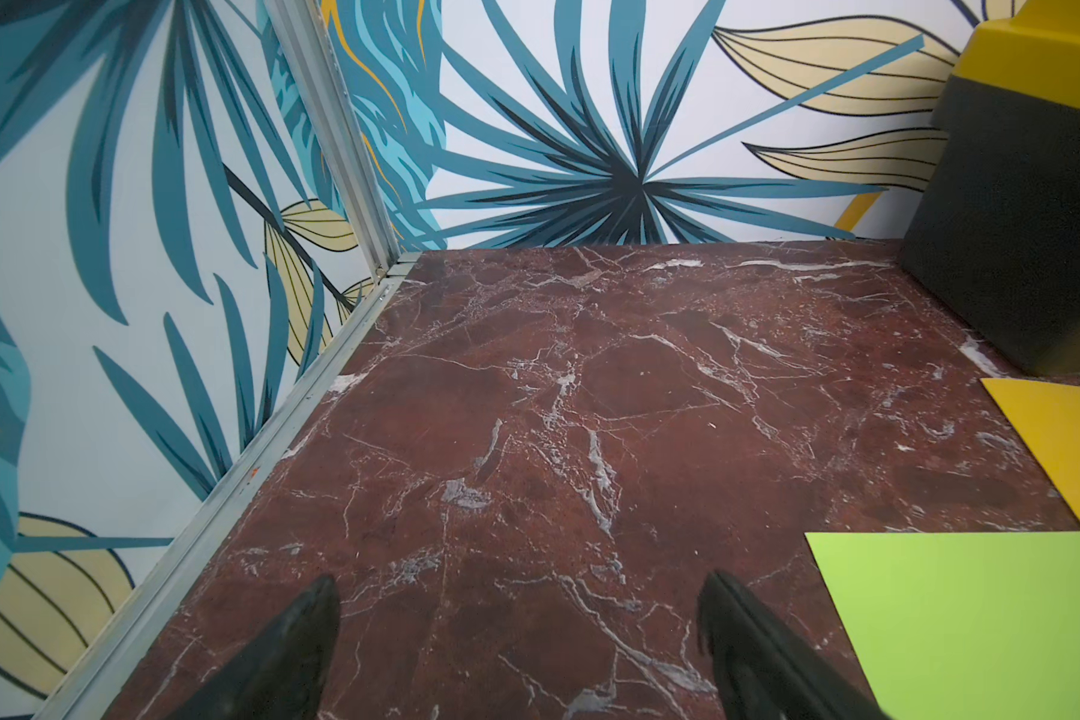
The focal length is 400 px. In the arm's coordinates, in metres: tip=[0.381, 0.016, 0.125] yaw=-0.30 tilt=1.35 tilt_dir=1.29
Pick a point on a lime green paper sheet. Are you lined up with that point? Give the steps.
Lime green paper sheet: at (967, 613)
Going straight down, the gripper lands at: (543, 713)
Offset right in the picture ≈ 0.185 m
Offset up in the picture ≈ 0.028 m
Picture right, in the arm's axes = (cos(yaw), sin(yaw)) = (cos(-0.30), sin(-0.30)) = (0.955, -0.296)
Picture up, in the arm's axes = (-sin(yaw), cos(yaw)) = (0.296, 0.955)
Move = offset right · picture right + offset up · picture up = 0.185 · (0.955, -0.296) + 0.028 · (0.296, 0.955) = (0.185, -0.028) m
Goal = tip + move = (0.381, 0.016) + (0.185, -0.028) = (0.566, -0.012) m
Length of the move = √(0.185² + (-0.028)²) = 0.187 m
Lined up (within 0.02 m)? 0.187 ≥ 0.02, so no
